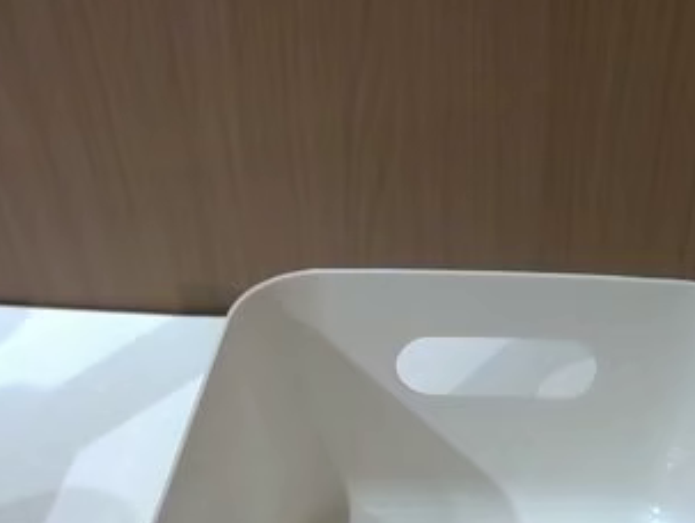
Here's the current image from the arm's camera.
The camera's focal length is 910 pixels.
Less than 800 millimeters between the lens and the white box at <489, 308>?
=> Yes
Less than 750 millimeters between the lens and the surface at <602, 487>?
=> Yes
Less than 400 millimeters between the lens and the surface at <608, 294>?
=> Yes
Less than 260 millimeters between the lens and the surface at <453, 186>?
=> No
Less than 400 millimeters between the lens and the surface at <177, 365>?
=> No
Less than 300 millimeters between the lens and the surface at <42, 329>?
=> No
